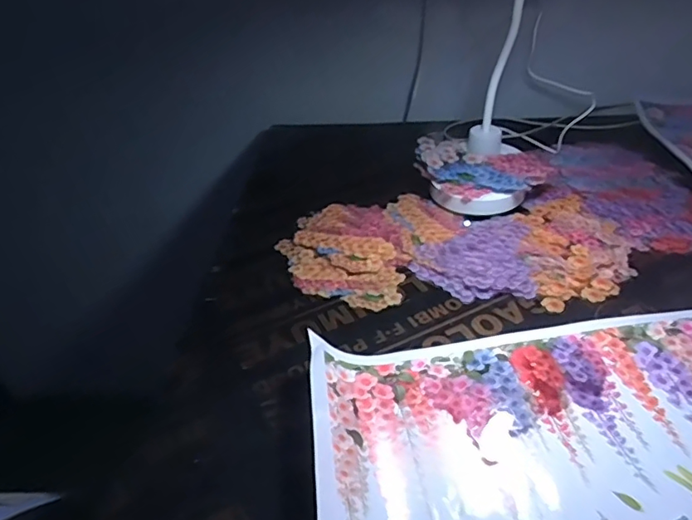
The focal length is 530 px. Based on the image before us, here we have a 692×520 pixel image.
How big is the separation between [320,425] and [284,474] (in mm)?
45

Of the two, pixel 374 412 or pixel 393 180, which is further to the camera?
pixel 393 180

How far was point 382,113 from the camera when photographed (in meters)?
1.03

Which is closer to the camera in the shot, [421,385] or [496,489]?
[496,489]

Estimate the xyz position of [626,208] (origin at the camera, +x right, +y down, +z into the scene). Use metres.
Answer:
(0.324, -0.059, 0.612)

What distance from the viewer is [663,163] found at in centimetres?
70.5

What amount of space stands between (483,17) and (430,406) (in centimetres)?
77.8

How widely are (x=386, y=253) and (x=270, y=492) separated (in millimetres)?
284

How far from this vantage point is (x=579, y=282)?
20.52 inches

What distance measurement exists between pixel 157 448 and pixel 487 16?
881 millimetres

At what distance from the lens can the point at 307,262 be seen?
0.58m

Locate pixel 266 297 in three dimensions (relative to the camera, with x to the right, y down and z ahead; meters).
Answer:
(-0.081, 0.038, 0.539)

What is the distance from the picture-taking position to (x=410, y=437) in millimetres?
401

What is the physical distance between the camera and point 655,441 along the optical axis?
0.39 m

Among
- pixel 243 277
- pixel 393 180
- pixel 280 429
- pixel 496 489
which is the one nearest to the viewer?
pixel 496 489

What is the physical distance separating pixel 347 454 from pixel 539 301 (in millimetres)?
250

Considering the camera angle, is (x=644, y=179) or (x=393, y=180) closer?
(x=644, y=179)

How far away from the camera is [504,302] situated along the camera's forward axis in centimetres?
51.1

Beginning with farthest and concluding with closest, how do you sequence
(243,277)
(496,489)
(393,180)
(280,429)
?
(393,180)
(243,277)
(280,429)
(496,489)

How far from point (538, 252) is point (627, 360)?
0.491 feet

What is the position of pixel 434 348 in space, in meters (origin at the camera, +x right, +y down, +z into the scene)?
(0.078, 0.078, 0.468)

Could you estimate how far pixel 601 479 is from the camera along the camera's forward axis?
366mm

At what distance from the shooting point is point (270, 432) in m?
0.41
